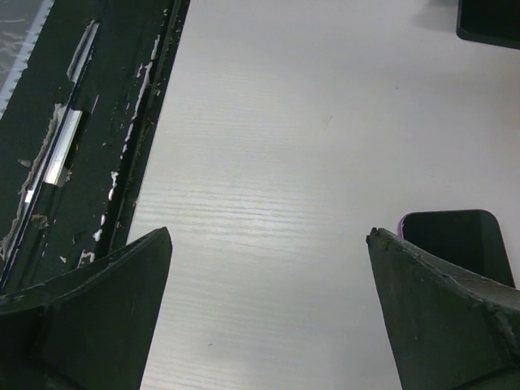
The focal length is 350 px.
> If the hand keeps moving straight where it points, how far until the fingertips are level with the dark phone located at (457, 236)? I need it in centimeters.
Roughly 5 cm ahead of the tips.
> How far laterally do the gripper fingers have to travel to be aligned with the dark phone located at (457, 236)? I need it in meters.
0.13 m to the right or so.
